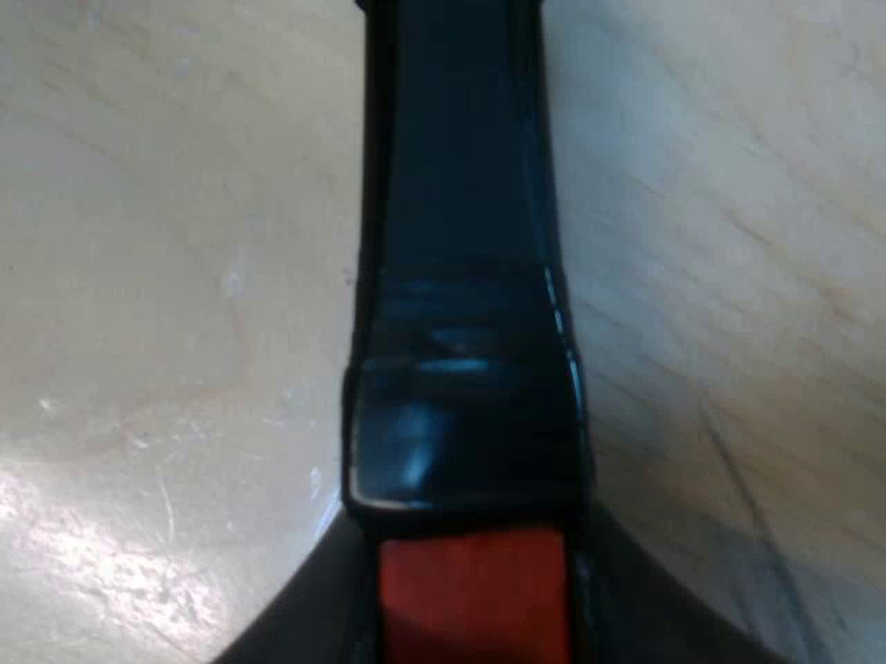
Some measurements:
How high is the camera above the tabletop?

The camera is at 13.7 centimetres.

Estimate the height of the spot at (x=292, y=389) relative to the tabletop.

Its height is 0.0 centimetres.

